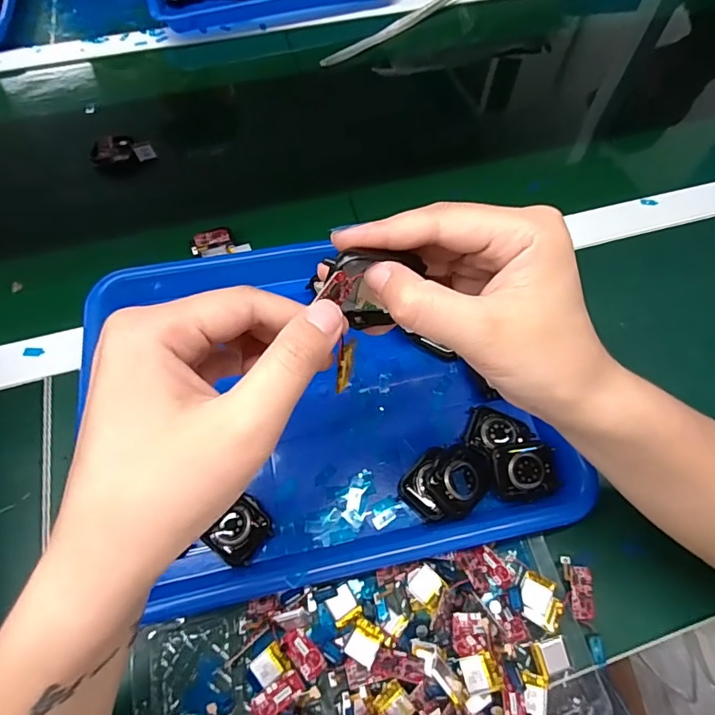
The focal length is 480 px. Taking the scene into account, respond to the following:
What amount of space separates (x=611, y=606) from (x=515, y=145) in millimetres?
1763

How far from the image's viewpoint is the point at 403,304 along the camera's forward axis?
177mm

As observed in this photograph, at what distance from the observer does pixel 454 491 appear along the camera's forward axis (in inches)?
12.30

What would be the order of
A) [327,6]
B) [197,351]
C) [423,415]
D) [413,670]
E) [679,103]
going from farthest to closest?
1. [679,103]
2. [327,6]
3. [423,415]
4. [413,670]
5. [197,351]

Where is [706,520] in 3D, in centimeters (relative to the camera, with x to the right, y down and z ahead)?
(17.4, 8.1, 24.1)

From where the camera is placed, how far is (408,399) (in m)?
0.359

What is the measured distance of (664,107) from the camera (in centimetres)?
98.8

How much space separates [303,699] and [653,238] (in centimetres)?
46.9

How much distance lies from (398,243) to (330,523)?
0.685 ft

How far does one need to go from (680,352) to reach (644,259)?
0.095 metres

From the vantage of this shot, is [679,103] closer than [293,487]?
No

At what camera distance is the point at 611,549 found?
1.075ft

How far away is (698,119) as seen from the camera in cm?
99.8

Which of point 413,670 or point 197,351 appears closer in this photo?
point 197,351

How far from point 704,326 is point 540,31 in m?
0.607

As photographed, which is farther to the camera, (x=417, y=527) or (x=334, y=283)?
(x=417, y=527)

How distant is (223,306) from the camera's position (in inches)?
6.62

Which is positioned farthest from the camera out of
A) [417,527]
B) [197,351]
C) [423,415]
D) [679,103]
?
[679,103]

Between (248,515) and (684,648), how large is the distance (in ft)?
2.332

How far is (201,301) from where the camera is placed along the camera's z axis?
0.539 feet

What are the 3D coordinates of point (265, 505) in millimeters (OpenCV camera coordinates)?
(-60, 96, 322)

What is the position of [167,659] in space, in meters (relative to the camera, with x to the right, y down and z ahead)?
(-0.115, 0.182, 0.305)

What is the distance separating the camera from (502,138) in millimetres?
1785
